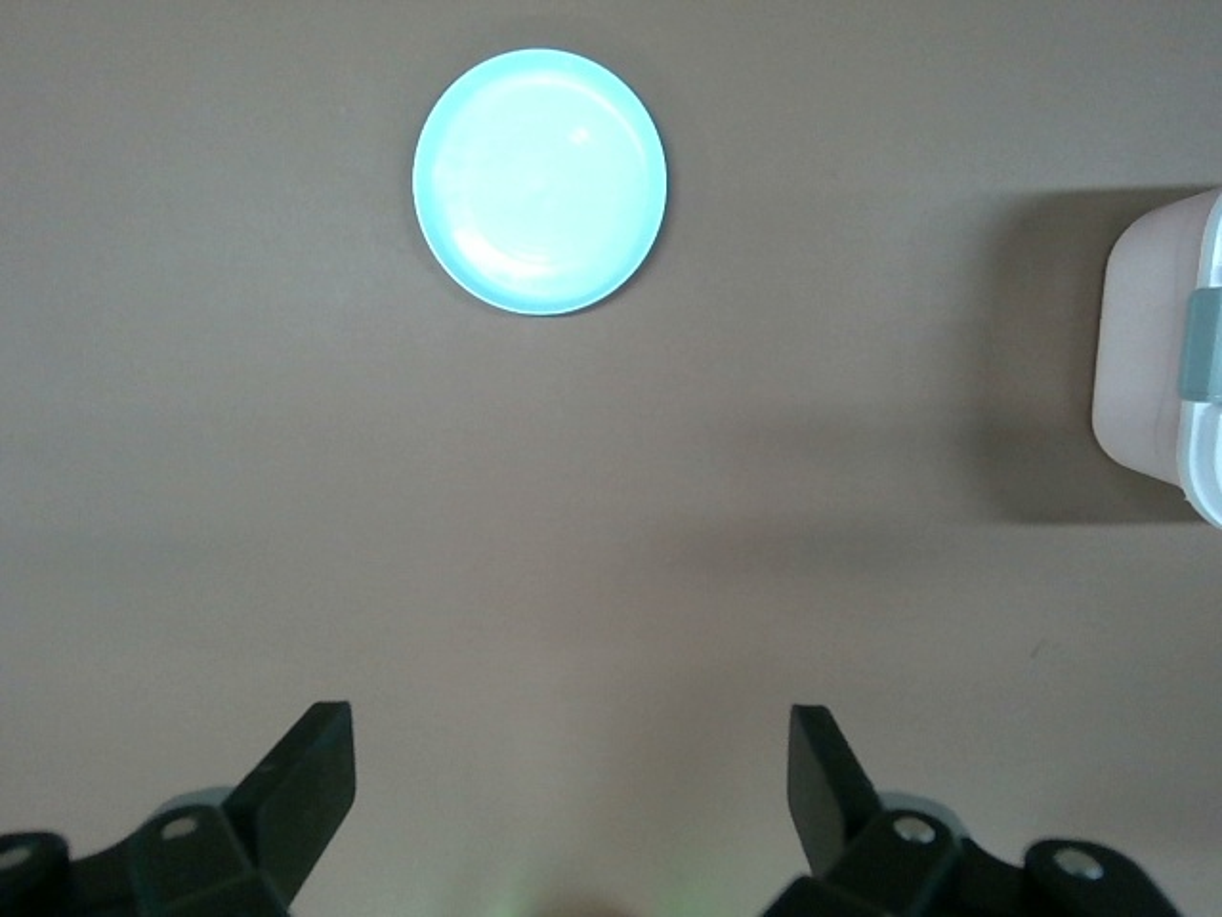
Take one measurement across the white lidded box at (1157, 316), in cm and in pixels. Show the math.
Actual span ≈ 18.5 cm
Edges: (1157, 209), (1157, 478)
Span in the image = 478 - 209 = 269 px
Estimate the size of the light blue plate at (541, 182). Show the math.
Actual span ≈ 18.6 cm
Edges: (540, 50), (540, 316)
Span in the image = 316 - 50 = 266 px
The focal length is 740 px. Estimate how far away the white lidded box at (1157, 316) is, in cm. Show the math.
Distance = focal length × actual span / span in the image = 740 × 18.5 / 269 = 50.9 cm
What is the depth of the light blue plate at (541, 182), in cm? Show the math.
Distance = focal length × actual span / span in the image = 740 × 18.6 / 266 = 51.7 cm
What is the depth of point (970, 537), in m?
0.596
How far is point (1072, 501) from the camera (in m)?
0.589
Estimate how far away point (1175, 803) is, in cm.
63.6
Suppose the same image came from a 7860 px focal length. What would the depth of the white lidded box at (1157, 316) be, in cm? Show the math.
Distance = focal length × actual span / span in the image = 7860 × 18.5 / 269 = 540.6 cm
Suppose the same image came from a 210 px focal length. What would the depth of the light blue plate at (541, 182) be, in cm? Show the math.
Distance = focal length × actual span / span in the image = 210 × 18.6 / 266 = 14.7 cm
